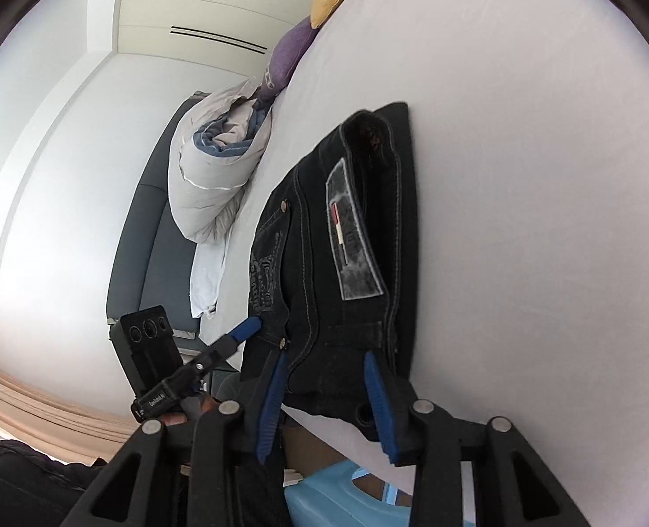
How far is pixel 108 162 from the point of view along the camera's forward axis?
148.8cm

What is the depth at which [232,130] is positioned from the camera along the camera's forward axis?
0.834 metres

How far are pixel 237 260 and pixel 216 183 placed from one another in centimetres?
29.4

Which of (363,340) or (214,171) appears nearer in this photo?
(363,340)

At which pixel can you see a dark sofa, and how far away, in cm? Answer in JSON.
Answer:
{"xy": [144, 245], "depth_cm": 140.5}

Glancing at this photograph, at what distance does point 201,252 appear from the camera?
1.239 m

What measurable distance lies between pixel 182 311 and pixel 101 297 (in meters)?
0.625

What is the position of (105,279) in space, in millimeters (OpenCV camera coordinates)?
(-1438, 71, 1337)

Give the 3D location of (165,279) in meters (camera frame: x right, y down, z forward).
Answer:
(-0.953, 0.078, 1.417)

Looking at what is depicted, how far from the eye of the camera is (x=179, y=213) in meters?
0.945

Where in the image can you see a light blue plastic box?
(368, 509)

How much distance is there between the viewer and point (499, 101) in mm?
99

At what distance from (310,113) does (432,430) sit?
496 mm

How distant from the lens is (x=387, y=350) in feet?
0.401

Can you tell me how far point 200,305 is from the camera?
3.839 ft

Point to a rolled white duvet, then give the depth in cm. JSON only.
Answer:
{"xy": [219, 167], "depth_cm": 77.3}

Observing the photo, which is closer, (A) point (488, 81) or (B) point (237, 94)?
(A) point (488, 81)

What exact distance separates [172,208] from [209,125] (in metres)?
0.376

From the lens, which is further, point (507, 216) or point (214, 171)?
point (214, 171)

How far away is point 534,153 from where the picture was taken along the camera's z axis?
8.1cm
